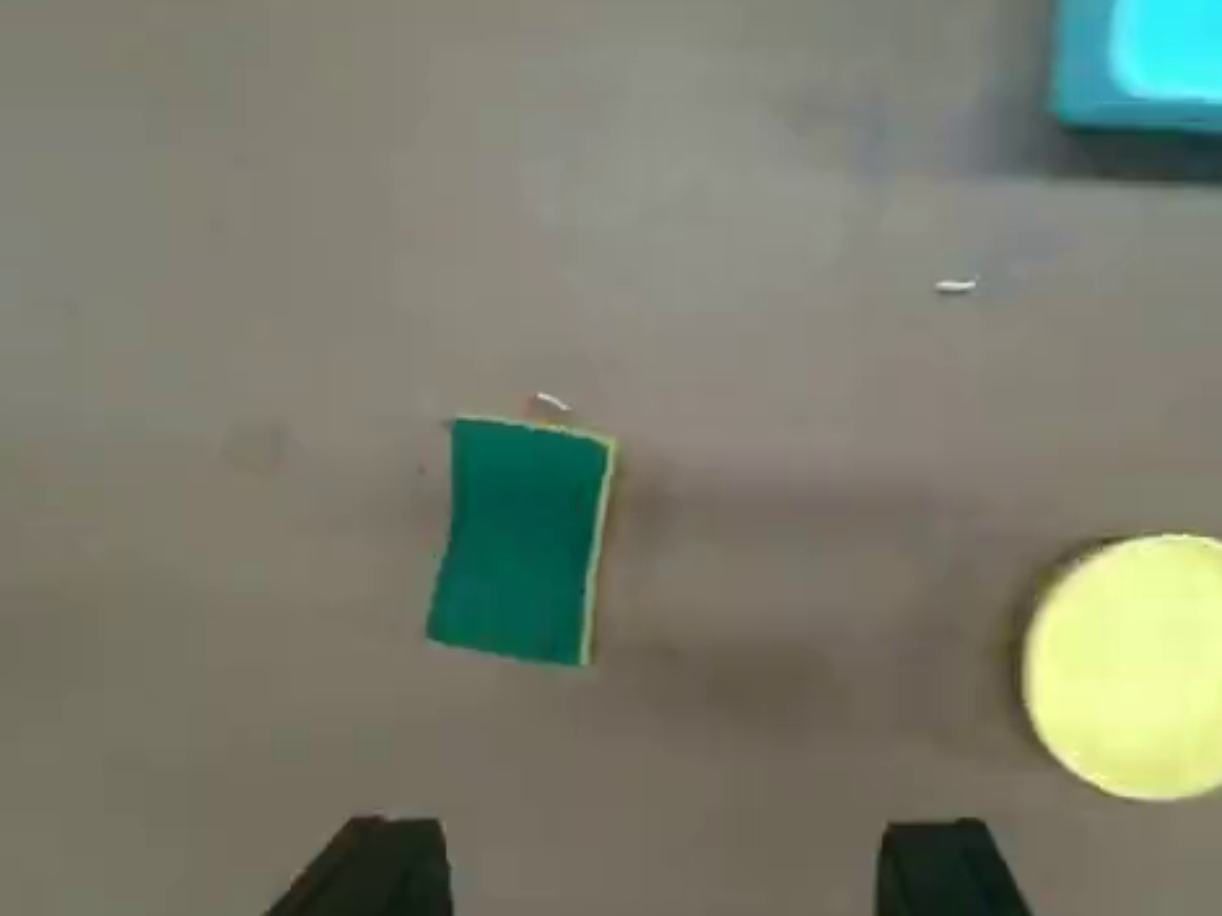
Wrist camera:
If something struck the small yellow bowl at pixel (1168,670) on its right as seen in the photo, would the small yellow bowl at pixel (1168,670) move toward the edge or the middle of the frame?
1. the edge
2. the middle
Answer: 2. the middle
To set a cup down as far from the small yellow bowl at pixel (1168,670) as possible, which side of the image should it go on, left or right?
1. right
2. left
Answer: 2. left
